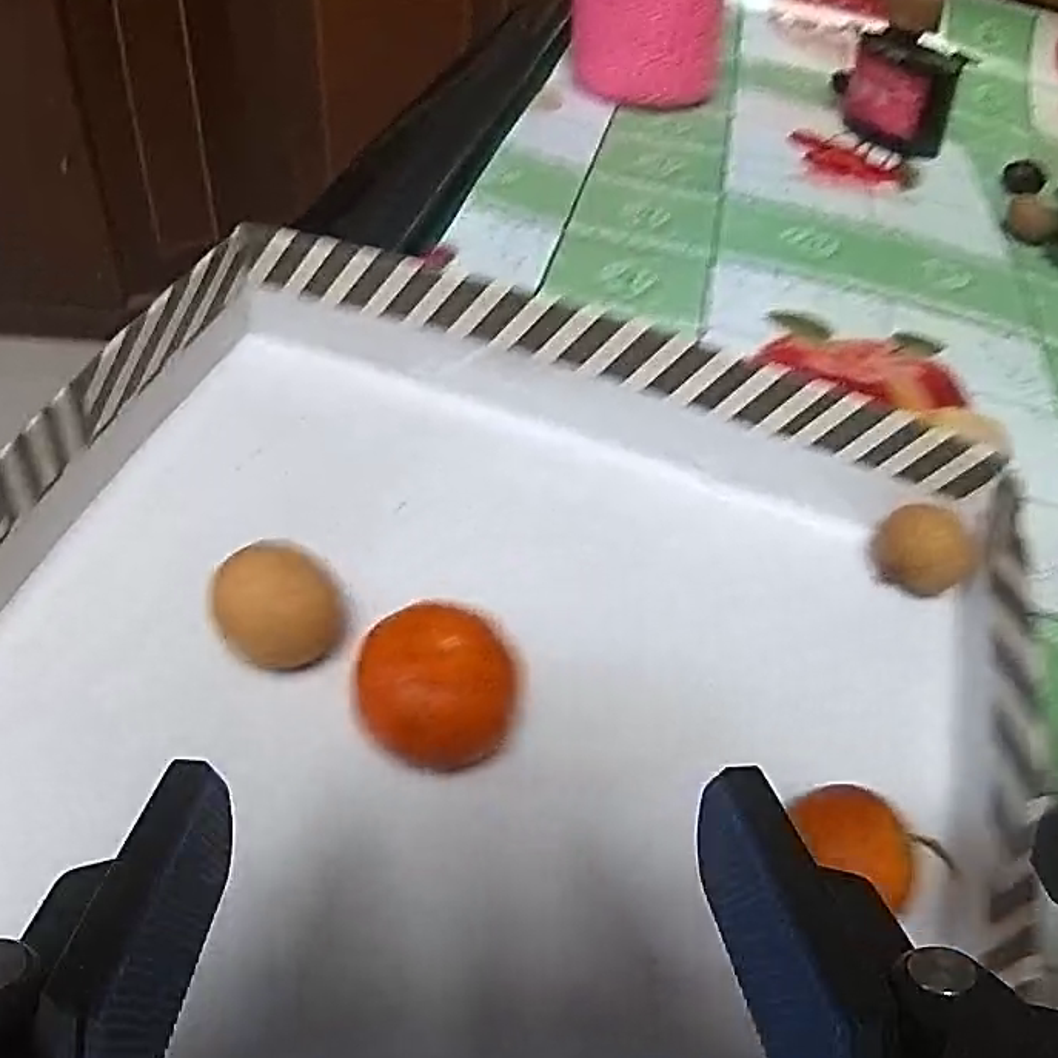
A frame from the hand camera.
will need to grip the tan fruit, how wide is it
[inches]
1.0
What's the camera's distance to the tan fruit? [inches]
7.5
